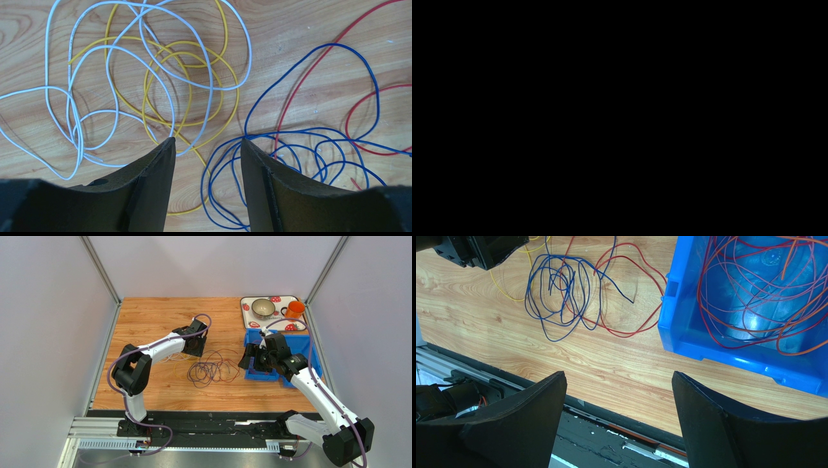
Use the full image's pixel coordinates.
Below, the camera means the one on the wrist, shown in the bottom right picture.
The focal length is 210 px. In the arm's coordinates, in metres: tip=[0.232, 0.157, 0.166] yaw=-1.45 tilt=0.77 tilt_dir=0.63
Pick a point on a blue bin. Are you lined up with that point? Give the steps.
Blue bin: at (687, 340)
Spot straight below the gripper: (667, 340)
Offset right in the image: about 0.032 m
Offset up in the image: about 0.011 m
Image right, in the arm's axes = (cos(yaw), sin(yaw)) = (cos(-1.45), sin(-1.45)) = (0.121, -0.993)
Image up, in the arm's axes = (-sin(yaw), cos(yaw)) = (0.993, 0.121)
Move = offset right * image right + offset up * image up = 0.032 * (0.121, -0.993) + 0.011 * (0.993, 0.121) = (0.015, -0.030) m
Target = tip + move = (0.232, 0.157) + (0.015, -0.030) = (0.247, 0.127) m
Length of the move = sqrt(0.015^2 + (-0.030)^2) = 0.034 m
Lined up (within 0.02 m)? 0.034 >= 0.02, so no
